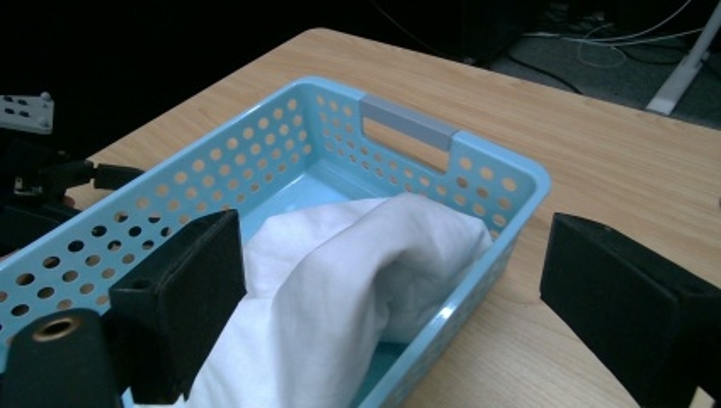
- Find the distance between point (454, 90) and the camera.
(A) 10 in (B) 4 in (C) 6 in (D) 16 in
- D
- In terms of depth, which comes first from the camera: point (390, 82) or point (72, 276)?
(A) point (72, 276) (B) point (390, 82)
- A
- Relative to the camera, is point (488, 303) nearer than point (407, 252)?
(A) No (B) Yes
- A
- Camera-to-point (89, 192) range?
(A) 32 in (B) 21 in (C) 14 in
- C
- How far is point (488, 303) away from point (390, 82)?
(A) 48 in (B) 23 in (C) 11 in
- C
